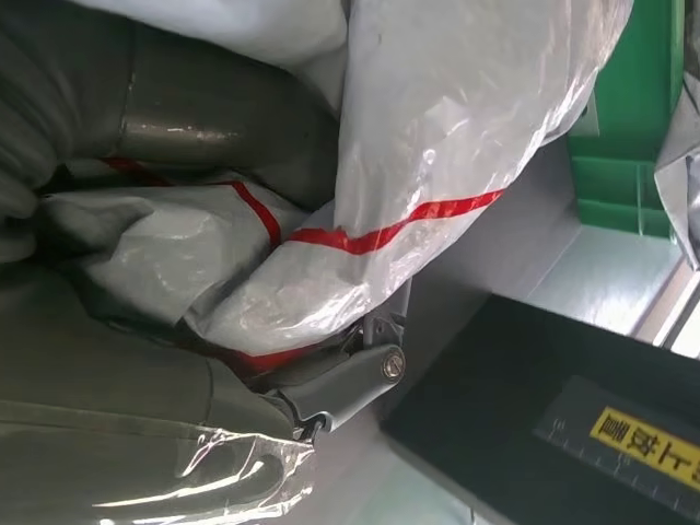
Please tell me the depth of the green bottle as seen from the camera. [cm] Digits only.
not visible

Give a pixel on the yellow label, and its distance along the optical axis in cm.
(688, 465), 24.0cm

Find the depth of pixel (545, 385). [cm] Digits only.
30.5

